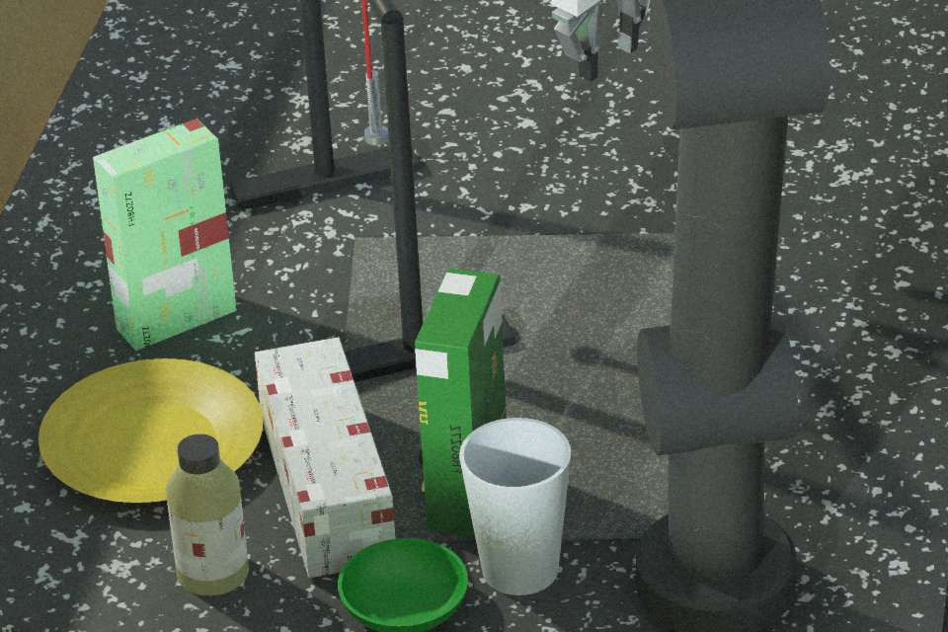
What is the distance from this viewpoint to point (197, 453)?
2.395 meters

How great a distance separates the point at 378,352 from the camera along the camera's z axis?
265.0cm

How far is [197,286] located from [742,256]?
65.2 cm

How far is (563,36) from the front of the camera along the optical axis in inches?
101.61

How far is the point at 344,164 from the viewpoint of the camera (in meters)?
2.856

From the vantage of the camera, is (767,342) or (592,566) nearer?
(767,342)

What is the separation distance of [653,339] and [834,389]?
36.3 cm

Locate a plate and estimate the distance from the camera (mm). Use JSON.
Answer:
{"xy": [144, 426], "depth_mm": 2605}

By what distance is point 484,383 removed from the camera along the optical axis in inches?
96.14

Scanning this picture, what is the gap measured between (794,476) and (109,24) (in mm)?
884

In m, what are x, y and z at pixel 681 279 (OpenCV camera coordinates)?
(0.138, -0.024, 2.211)

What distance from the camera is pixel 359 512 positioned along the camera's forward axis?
2.432 m

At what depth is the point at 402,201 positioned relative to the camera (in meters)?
2.557

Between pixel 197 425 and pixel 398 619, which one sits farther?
pixel 197 425

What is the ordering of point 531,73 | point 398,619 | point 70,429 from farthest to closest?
1. point 531,73
2. point 70,429
3. point 398,619

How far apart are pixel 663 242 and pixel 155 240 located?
0.429 meters

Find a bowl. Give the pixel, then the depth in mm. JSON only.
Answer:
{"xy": [403, 585], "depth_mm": 2448}

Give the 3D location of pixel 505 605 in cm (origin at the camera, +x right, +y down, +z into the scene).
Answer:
(2.3, 21.1, 243.2)

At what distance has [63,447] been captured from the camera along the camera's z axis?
8.449 ft
